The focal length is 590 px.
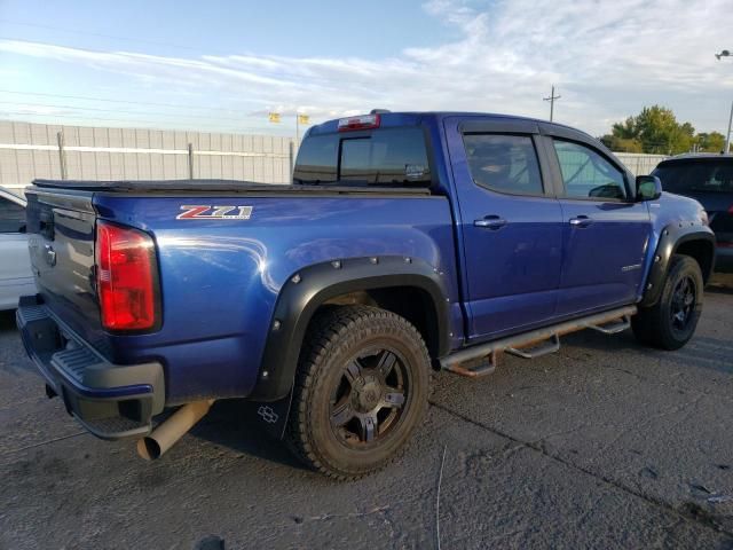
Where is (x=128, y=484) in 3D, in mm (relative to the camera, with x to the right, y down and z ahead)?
(-1201, 1057, 2967)

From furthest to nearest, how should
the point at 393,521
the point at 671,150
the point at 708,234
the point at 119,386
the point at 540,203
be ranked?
the point at 671,150
the point at 708,234
the point at 540,203
the point at 393,521
the point at 119,386

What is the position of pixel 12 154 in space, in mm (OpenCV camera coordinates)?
(-7414, -2527, 12273)

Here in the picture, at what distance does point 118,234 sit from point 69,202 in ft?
1.84

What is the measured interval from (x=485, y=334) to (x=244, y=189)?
1.77 metres

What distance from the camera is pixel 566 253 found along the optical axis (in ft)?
12.9

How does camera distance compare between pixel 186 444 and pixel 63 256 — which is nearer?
pixel 63 256

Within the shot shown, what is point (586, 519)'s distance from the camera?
2.65 metres

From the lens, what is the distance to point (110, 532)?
2564 mm

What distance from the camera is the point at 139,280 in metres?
2.24

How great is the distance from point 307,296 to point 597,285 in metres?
2.60

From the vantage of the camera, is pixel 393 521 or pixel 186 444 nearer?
pixel 393 521

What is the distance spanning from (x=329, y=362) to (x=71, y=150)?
1281 centimetres

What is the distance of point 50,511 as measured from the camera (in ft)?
8.89

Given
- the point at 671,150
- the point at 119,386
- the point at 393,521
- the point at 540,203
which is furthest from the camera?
the point at 671,150

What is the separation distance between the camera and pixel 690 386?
4.34 meters

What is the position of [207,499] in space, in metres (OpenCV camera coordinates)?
(-0.76, 1.08, 2.83)

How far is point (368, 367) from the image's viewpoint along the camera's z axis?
3014 mm

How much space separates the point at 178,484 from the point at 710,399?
3.53 metres

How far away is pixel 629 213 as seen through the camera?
446 cm

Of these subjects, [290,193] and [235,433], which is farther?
[235,433]

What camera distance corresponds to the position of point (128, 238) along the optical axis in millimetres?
2209

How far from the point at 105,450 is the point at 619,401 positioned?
10.8 ft
